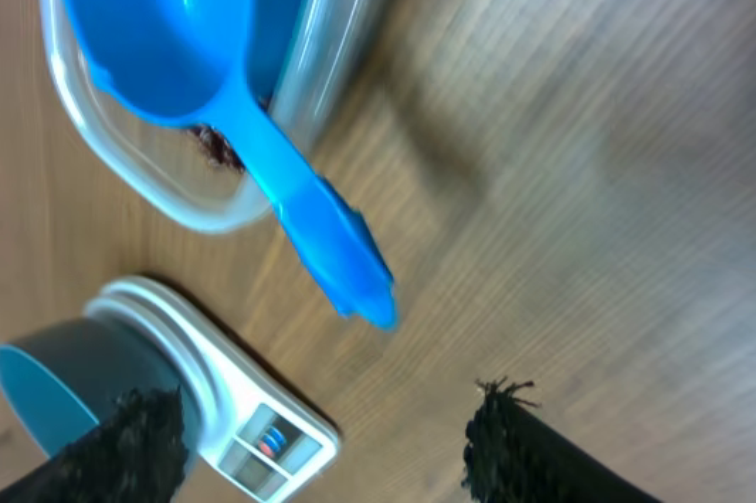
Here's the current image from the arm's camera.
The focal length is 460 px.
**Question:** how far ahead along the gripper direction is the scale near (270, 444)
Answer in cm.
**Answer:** The scale near (270, 444) is 17.3 centimeters ahead.

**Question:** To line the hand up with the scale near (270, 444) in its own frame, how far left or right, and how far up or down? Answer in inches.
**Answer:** It's 1.9 inches left and 7.9 inches down.

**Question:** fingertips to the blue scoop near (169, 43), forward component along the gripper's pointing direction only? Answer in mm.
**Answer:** 134 millimeters more.

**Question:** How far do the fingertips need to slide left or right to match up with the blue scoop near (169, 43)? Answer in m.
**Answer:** It's 0.068 meters left.

